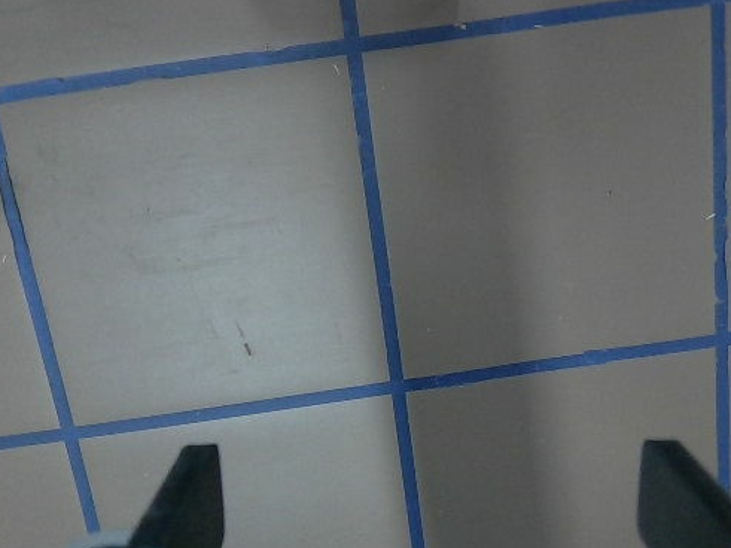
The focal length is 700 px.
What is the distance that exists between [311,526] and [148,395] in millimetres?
158

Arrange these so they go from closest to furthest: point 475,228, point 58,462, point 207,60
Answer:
point 207,60, point 475,228, point 58,462

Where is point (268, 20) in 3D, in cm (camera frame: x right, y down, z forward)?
(-6.1, -16.1, 44.3)

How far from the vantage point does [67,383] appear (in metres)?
0.496

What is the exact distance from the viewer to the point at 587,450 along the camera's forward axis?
0.518 meters

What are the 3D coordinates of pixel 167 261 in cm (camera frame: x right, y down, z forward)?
(-13.5, -0.9, 47.7)

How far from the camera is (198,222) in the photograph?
1.547 feet

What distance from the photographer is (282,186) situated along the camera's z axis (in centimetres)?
46.7

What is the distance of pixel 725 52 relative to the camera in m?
0.454

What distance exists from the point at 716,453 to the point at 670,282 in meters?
0.144

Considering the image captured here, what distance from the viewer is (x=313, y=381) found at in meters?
0.500

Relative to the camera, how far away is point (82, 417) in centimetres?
50.2

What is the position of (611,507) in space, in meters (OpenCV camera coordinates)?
(0.189, 0.179, 0.530)

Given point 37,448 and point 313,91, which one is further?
point 37,448

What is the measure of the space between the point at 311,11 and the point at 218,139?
0.102m

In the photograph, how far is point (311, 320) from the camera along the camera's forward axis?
1.606 feet

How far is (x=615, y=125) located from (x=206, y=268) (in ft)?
0.961

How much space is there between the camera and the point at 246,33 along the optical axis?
44.4 centimetres

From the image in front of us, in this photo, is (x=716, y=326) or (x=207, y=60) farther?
(x=716, y=326)

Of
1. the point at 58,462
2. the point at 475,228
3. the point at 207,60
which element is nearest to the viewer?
the point at 207,60

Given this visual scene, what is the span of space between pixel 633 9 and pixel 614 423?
0.953 feet

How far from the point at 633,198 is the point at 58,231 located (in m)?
0.390

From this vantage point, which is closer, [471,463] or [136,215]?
[136,215]
